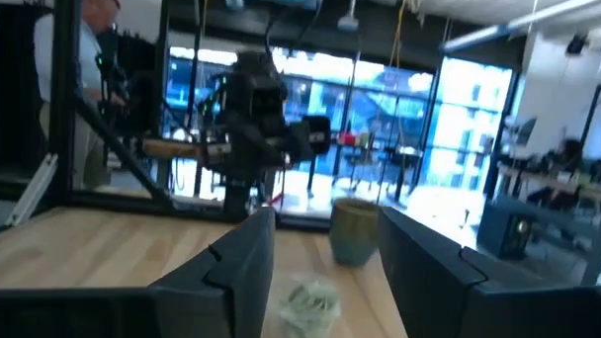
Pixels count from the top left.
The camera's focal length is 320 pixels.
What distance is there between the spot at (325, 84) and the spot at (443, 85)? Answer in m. 1.720 m
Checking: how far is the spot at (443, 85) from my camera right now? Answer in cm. 463.4 cm
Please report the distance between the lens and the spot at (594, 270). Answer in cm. 262.6 cm
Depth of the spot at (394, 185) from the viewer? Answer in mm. 4591 mm
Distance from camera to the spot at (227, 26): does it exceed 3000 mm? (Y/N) Y
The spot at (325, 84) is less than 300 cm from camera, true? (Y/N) N
